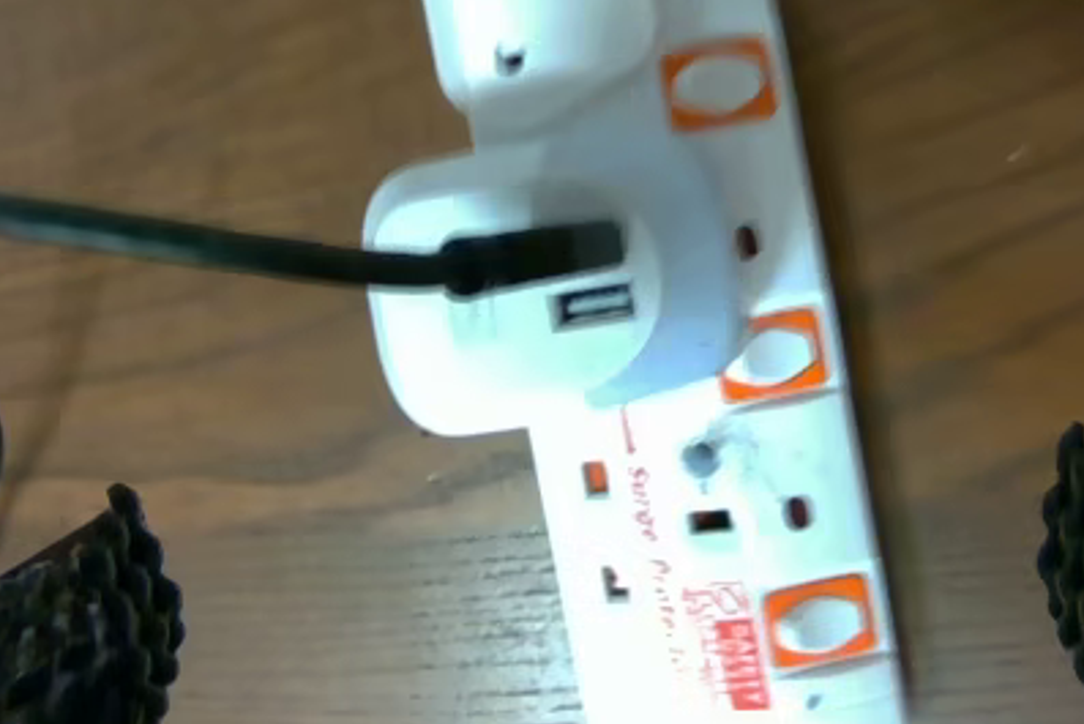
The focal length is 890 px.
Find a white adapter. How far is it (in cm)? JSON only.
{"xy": [659, 362], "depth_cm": 14.6}
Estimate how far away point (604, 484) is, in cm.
18.4
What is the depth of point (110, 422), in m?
0.251
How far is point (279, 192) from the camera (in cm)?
23.0
